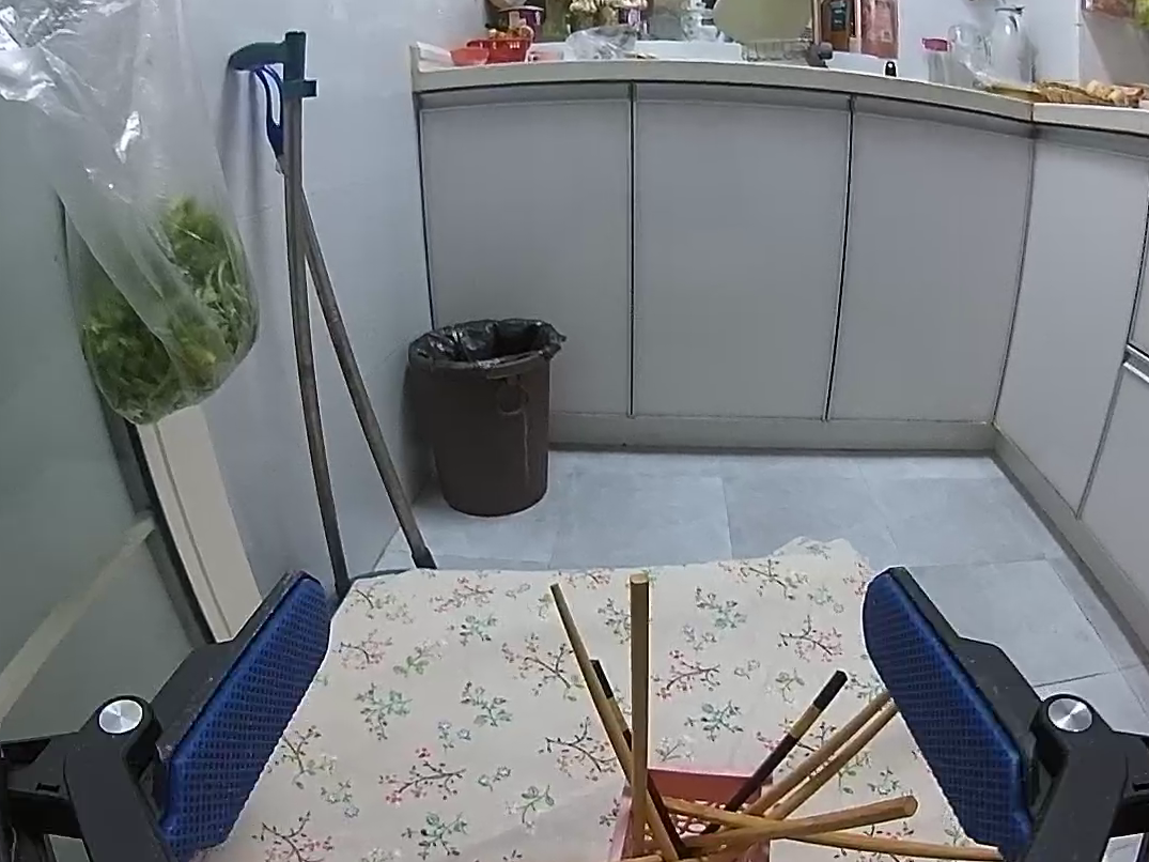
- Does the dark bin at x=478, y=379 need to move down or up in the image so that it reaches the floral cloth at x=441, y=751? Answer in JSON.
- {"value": "down"}
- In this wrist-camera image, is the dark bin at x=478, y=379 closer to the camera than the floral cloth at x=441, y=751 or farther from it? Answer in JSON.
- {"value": "farther"}
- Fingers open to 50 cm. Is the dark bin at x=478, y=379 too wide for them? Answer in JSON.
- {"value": false}
